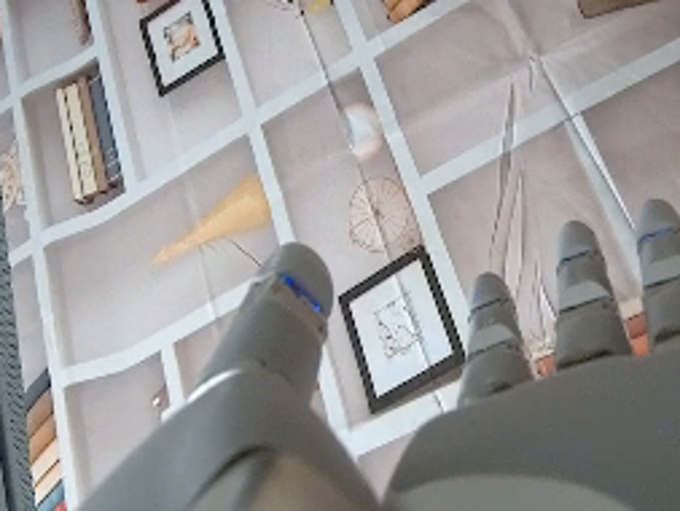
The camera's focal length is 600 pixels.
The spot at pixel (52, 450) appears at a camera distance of 71 cm.
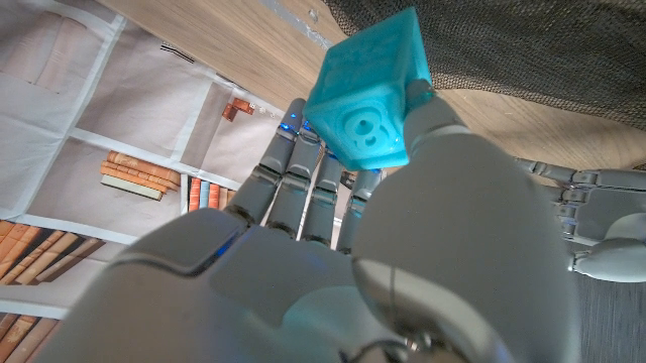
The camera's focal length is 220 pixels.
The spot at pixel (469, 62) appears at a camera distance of 26 cm.
